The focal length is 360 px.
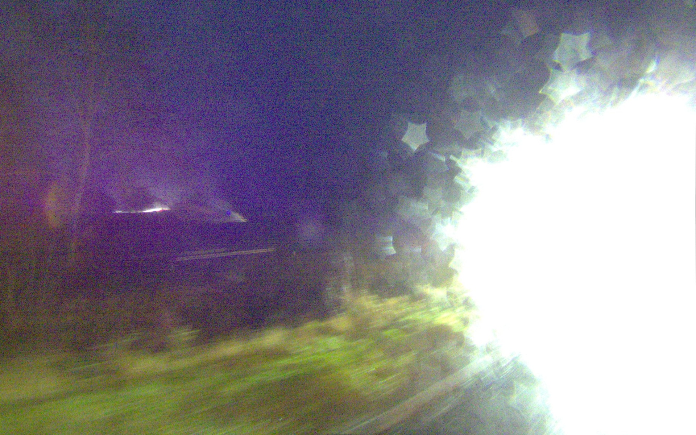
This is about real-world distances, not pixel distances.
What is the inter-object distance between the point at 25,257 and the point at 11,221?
2.43 meters

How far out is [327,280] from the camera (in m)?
22.6

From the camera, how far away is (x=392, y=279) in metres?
15.0

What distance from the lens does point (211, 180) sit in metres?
23.8

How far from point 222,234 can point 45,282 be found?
63916 mm

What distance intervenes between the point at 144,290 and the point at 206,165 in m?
8.44

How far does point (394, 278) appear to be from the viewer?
1632 centimetres

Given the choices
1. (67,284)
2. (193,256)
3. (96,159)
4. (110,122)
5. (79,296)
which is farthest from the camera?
(193,256)

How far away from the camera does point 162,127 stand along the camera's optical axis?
76.3 ft

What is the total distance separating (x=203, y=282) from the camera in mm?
26224

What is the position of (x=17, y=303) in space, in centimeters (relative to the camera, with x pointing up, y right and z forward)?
(-419, -1568, 1731)

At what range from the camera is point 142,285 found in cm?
2393

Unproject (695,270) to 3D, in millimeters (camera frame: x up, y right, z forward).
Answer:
(-1494, 9545, 9741)

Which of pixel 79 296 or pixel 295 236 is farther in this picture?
pixel 295 236

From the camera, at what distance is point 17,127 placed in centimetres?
2598

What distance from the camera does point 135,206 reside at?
22.7m

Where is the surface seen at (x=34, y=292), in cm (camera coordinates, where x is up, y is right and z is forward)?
(-351, -1425, 1661)

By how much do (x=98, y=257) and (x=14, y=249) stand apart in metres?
4.89

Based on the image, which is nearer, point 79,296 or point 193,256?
point 79,296

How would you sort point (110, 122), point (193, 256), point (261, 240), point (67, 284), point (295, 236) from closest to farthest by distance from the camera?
point (67, 284)
point (110, 122)
point (193, 256)
point (261, 240)
point (295, 236)

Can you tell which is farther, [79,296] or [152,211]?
[152,211]

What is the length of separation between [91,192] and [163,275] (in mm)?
8072

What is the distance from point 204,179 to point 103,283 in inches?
334
